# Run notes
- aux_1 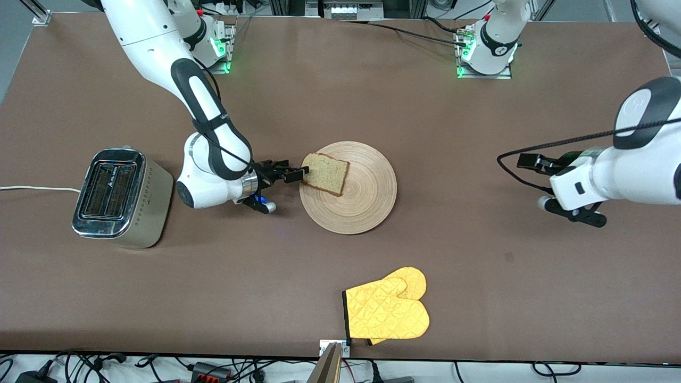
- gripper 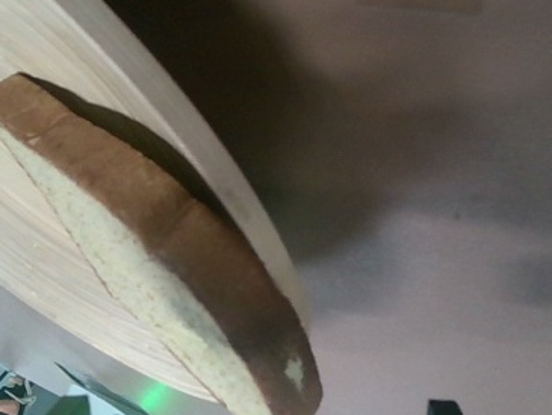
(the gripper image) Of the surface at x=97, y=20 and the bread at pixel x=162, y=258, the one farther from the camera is the bread at pixel x=162, y=258.
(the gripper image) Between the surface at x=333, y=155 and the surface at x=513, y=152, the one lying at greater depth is the surface at x=333, y=155.
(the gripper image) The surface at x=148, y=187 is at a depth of 16.1 centimeters.
